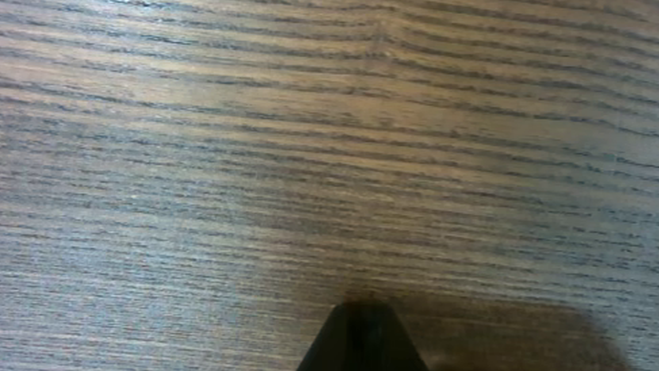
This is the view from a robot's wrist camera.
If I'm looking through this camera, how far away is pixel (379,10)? 7.8 centimeters
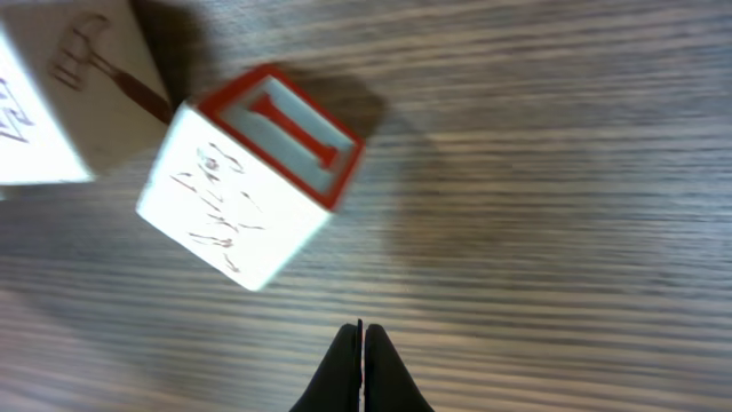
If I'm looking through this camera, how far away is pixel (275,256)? 7.2 centimeters
